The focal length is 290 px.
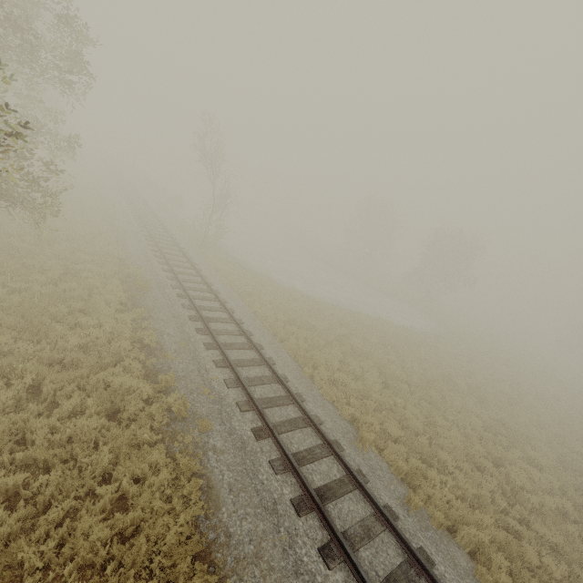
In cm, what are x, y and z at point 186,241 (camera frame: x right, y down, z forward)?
(-828, -391, 2294)

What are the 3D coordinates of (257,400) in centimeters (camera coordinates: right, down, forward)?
(-105, 333, 893)

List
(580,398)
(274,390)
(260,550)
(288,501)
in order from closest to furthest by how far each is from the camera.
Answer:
(260,550) < (288,501) < (274,390) < (580,398)

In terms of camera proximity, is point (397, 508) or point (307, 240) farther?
point (307, 240)

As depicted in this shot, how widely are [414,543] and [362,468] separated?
188 cm

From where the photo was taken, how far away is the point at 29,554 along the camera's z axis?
168 inches

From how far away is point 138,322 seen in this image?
11008 mm

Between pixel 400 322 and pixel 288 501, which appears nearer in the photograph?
pixel 288 501

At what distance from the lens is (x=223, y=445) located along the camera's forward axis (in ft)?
23.7

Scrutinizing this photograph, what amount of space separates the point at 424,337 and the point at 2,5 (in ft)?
96.9

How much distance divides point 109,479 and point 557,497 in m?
15.5

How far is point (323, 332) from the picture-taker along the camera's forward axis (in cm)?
1723

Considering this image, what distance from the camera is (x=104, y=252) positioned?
581 inches

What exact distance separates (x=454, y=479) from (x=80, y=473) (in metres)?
10.8

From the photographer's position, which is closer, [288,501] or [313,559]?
[313,559]

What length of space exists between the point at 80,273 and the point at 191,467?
413 inches

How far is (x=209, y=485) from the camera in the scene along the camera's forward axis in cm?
629

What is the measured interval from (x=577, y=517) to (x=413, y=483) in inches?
279

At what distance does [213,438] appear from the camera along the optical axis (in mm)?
7332

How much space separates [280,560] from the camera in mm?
5438

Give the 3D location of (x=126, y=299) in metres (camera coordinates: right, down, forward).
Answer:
(-6.85, 0.32, 12.08)

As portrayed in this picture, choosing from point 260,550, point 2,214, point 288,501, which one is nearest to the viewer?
point 260,550
